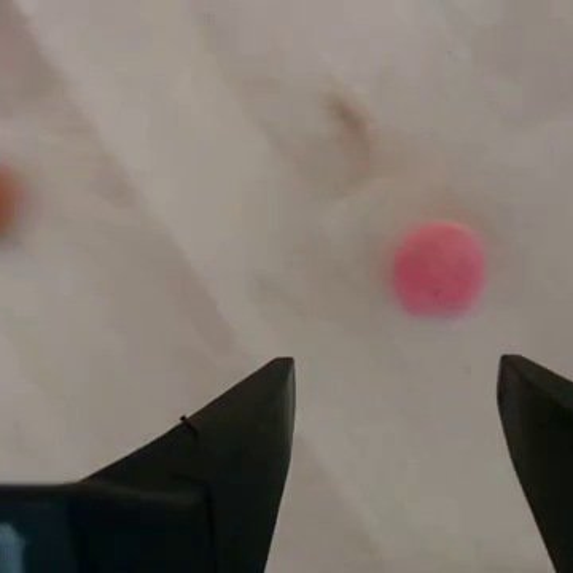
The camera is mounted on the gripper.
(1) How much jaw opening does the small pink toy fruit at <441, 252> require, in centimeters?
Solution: 3.1
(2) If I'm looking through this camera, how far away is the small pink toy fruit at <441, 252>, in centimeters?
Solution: 17.7
